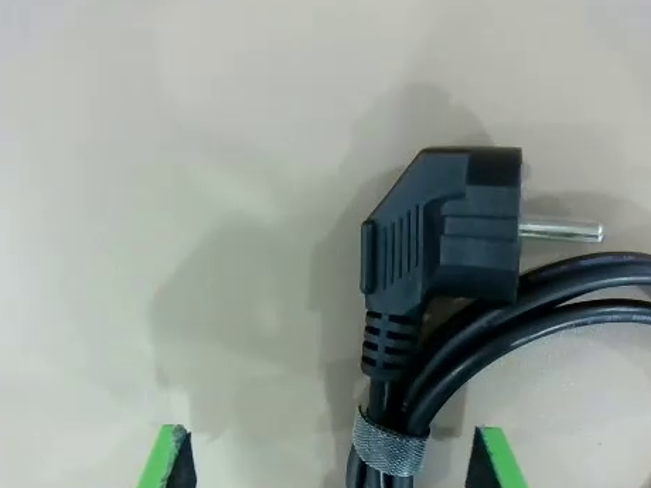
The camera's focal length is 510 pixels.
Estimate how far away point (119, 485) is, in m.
0.17
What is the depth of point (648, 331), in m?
0.14
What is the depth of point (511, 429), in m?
0.16
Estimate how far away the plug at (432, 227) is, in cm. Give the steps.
True span ≈ 3.3 cm
Opposite edges: (399, 180), (483, 299)
Span in pixels = √((483 − 399)² + (299 − 180)²) = 146 px
Depth = focal length × true span / span in pixels = 510 × 3.3 / 146 = 11.5 cm
